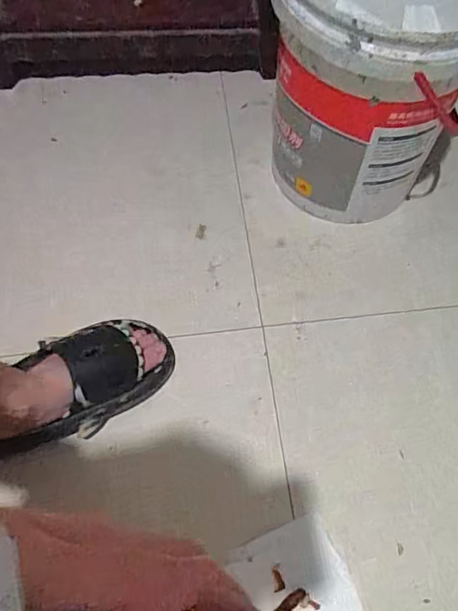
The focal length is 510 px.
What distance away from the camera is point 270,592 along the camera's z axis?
2.080 ft

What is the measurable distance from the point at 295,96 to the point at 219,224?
24.9 centimetres

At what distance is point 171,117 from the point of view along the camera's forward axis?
1.013 meters

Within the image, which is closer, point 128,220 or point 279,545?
point 279,545

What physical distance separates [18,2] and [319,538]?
103.6 centimetres

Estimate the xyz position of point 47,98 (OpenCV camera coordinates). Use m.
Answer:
(-0.355, -0.409, 1.054)

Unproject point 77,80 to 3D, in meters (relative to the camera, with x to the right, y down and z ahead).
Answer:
(-0.301, -0.453, 1.066)

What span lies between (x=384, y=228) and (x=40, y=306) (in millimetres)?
595

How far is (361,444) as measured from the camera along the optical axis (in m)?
0.726

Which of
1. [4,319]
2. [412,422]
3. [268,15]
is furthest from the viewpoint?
[268,15]

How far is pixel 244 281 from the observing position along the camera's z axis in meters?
0.840

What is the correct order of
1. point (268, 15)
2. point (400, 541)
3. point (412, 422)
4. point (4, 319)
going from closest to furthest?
point (400, 541) < point (412, 422) < point (4, 319) < point (268, 15)

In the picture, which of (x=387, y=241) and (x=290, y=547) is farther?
(x=387, y=241)

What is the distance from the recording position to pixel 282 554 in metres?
0.660

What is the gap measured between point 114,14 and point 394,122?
0.619 meters

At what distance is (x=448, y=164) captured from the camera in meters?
0.993

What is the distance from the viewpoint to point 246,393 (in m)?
0.761

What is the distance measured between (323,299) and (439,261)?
0.224m

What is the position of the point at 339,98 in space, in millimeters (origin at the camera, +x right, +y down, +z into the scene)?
(150, -280, 679)

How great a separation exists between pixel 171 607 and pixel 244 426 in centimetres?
57.8

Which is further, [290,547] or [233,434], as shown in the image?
[233,434]

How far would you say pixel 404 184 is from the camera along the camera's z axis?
834mm

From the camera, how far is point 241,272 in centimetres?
84.8
